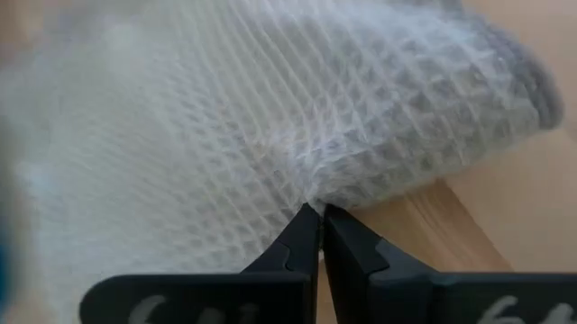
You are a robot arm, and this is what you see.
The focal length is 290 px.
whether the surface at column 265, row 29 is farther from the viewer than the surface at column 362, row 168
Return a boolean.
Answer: True
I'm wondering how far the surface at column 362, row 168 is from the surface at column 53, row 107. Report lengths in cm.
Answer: 18.2 centimeters
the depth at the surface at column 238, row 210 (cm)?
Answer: 12.0 centimeters
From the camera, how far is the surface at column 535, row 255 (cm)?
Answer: 9.2 centimeters
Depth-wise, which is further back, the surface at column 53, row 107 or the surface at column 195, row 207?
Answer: The surface at column 53, row 107
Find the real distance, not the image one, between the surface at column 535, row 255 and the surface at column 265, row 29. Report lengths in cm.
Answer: 13.0 centimeters
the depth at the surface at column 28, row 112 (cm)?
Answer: 17.4 centimeters
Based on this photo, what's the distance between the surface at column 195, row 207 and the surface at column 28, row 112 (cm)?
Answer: 13.5 centimeters
